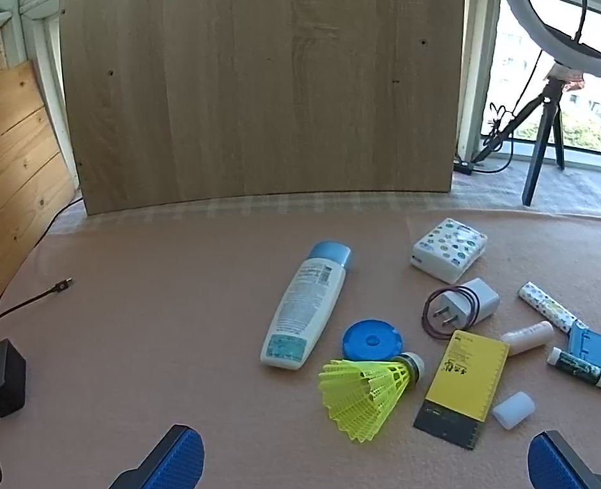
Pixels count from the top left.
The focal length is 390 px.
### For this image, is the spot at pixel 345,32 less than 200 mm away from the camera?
Nope

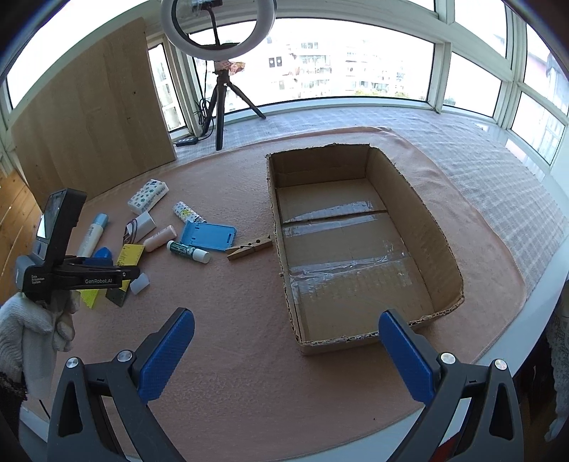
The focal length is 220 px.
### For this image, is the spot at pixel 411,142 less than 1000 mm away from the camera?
Yep

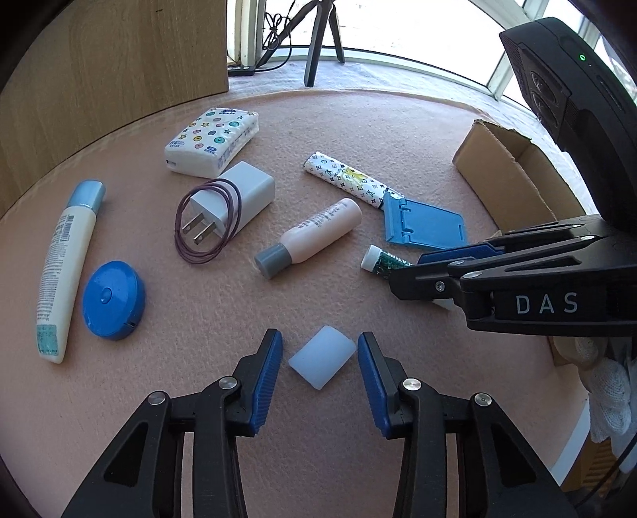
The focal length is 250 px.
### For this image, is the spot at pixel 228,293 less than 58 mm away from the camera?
Nope

